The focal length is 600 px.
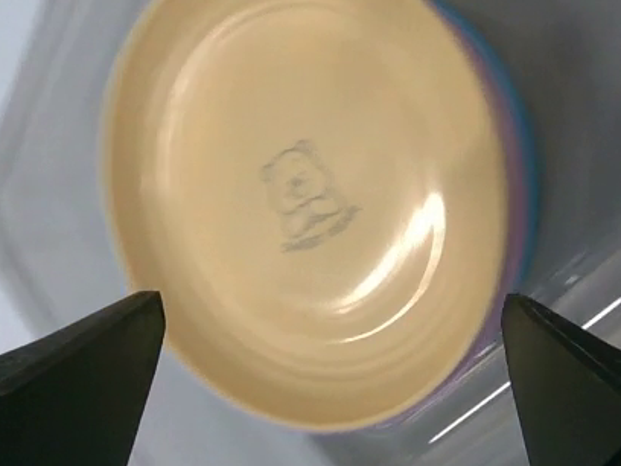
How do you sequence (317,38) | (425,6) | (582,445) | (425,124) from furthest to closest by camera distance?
(317,38) → (425,124) → (425,6) → (582,445)

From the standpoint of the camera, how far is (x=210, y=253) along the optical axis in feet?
0.953

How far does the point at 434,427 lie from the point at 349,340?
0.085 meters

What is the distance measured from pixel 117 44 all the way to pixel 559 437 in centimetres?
36.5

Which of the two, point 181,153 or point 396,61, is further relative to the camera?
point 181,153

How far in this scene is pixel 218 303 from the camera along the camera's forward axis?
291mm

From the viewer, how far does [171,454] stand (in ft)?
1.070

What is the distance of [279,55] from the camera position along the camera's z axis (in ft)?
0.826

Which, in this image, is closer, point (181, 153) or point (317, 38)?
point (317, 38)

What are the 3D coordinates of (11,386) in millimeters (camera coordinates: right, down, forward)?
(-43, 22, 89)

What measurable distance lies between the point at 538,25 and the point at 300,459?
0.874ft

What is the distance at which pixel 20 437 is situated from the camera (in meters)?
0.091

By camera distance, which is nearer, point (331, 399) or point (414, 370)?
point (414, 370)

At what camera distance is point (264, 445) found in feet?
1.147

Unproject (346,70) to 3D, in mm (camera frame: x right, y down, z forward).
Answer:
(14, -64, 237)

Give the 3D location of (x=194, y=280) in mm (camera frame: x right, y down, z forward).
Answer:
(-56, 23, 295)

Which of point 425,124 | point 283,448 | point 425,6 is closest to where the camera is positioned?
point 425,6

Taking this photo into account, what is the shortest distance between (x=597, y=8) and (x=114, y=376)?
8.72 inches

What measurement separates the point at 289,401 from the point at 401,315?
0.067 metres

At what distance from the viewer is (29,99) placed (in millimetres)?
453

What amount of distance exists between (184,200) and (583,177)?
0.182m

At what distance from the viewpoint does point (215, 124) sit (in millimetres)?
277

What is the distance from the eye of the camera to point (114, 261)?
0.378 metres
